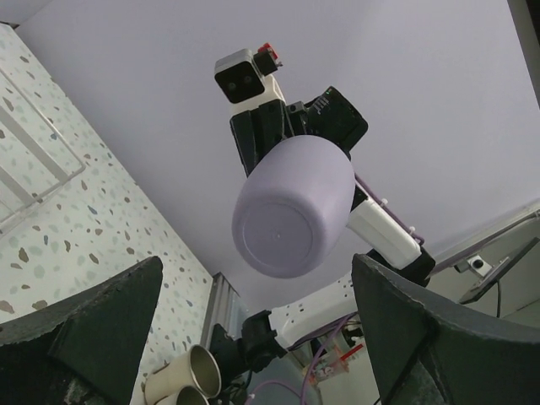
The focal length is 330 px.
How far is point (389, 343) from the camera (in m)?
0.10
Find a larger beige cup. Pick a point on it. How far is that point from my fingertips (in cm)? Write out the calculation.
Where the fingertips would meet: at (257, 259), depth: about 14.8 cm
Larger beige cup: at (186, 375), depth: about 44.5 cm
Forward = object depth - fingertip depth = 44.5 - 14.8 = 29.7 cm
Right of the fingertips: about -11.3 cm
Down from the fingertips: about 20.9 cm
Distance = sqrt(forward^2 + right^2 + down^2) = sqrt(29.7^2 + (-11.3)^2 + 20.9^2) = 38.0 cm
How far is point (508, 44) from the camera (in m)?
0.74
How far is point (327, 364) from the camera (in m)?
1.10
